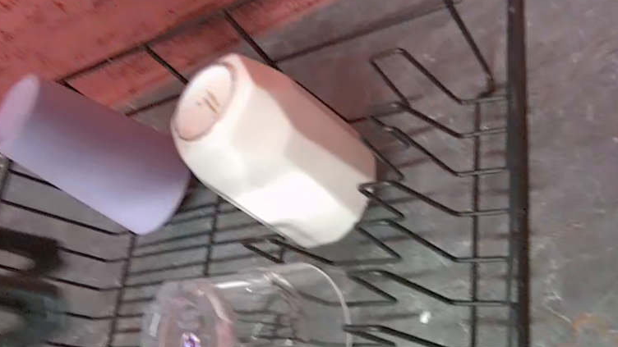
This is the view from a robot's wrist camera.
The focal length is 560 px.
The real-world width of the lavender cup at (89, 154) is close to 0.070 m.
